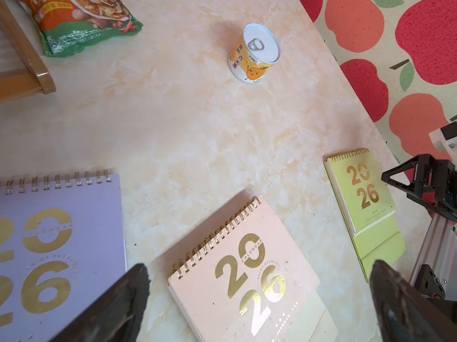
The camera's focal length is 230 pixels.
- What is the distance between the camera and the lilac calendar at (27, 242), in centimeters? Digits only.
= 20.4
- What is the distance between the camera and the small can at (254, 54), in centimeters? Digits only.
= 37.0
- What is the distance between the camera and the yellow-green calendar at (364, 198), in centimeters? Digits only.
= 45.8
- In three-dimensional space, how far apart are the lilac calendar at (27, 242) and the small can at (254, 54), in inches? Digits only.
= 13.3
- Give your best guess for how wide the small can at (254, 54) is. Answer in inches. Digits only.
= 2.6
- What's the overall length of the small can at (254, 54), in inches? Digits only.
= 3.7
